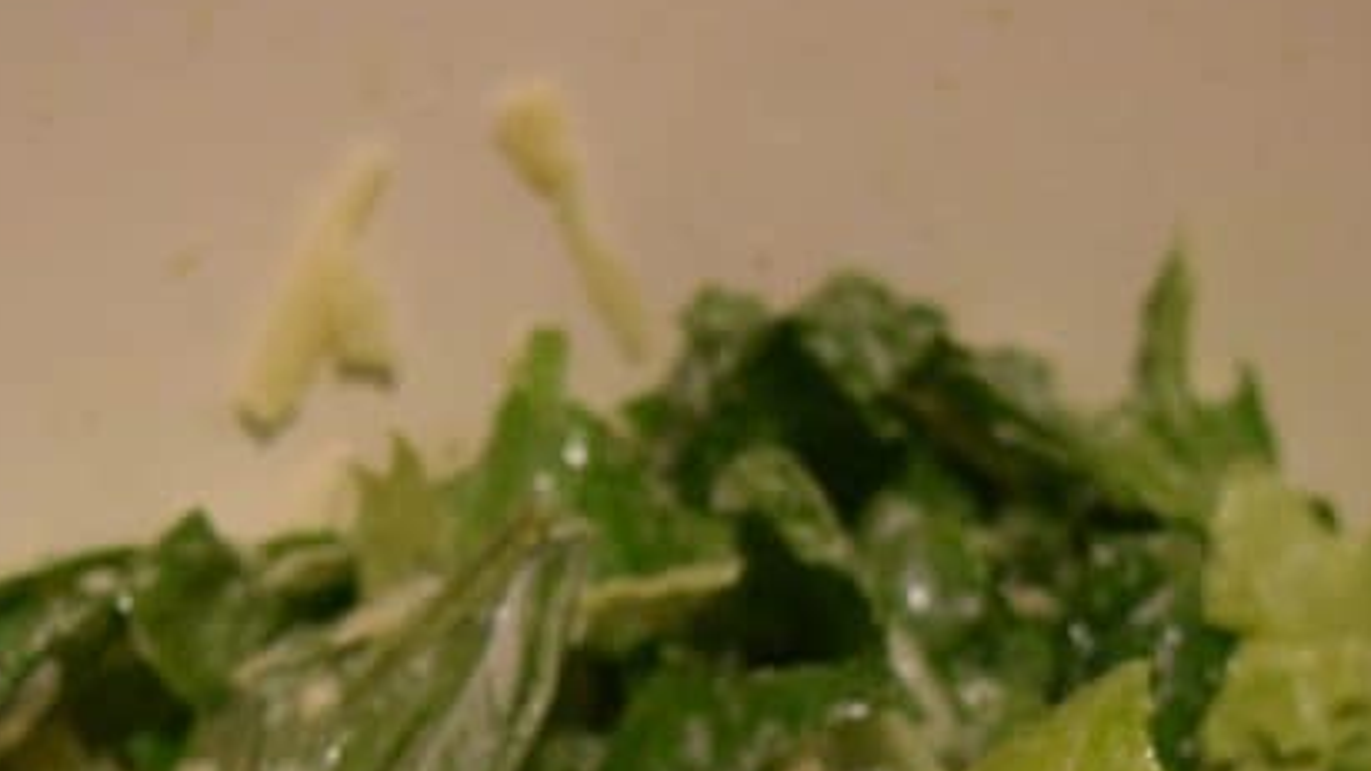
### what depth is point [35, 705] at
26.6 centimeters

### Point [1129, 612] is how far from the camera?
27.6 centimeters

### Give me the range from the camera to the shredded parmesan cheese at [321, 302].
27.7 centimeters

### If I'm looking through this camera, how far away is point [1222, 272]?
27.8 centimeters

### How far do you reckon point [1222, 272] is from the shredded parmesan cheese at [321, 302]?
5.7 centimeters

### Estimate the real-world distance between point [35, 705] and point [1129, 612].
6.8 centimeters

